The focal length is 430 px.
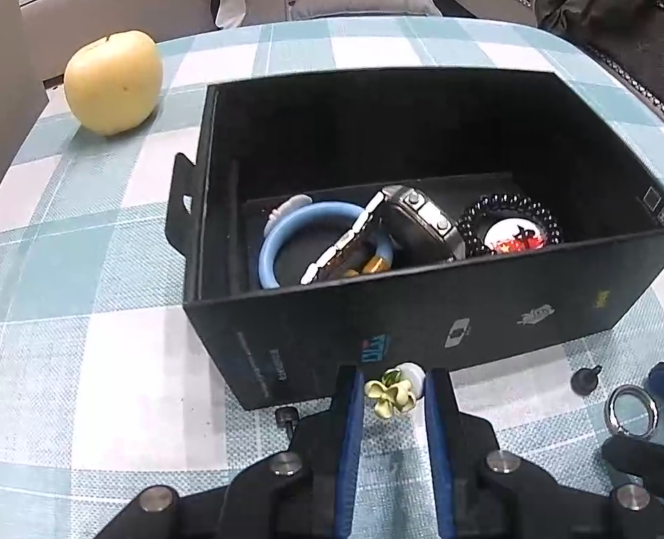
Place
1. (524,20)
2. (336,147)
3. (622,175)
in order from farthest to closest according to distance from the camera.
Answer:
(524,20) > (336,147) > (622,175)

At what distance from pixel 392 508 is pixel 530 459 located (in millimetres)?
56

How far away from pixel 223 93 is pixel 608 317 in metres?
0.20

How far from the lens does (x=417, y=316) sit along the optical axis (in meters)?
0.12

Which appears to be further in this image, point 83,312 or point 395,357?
point 83,312

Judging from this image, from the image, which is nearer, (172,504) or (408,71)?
(172,504)

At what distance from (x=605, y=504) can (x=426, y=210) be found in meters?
0.12

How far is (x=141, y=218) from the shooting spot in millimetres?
223

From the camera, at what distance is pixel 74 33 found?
101.0 centimetres

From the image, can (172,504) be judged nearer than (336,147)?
Yes

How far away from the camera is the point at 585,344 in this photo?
0.17m

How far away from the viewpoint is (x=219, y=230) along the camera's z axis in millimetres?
146

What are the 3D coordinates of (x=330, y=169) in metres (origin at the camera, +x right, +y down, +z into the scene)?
(-0.001, -0.051, 0.216)

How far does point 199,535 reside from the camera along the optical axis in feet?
0.21

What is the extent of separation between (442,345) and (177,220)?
3.92 inches

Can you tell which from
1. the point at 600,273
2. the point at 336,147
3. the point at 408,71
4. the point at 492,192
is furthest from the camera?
the point at 492,192

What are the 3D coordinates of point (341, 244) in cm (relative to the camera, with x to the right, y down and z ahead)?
(0.3, -1.0, 16.6)

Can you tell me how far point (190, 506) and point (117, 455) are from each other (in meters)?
0.10

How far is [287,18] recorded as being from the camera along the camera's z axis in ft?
3.92

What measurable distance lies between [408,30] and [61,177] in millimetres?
353

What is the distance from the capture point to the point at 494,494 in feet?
0.22

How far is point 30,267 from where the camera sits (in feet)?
0.67

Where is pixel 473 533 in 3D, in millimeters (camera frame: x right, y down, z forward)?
(24, 47, 62)
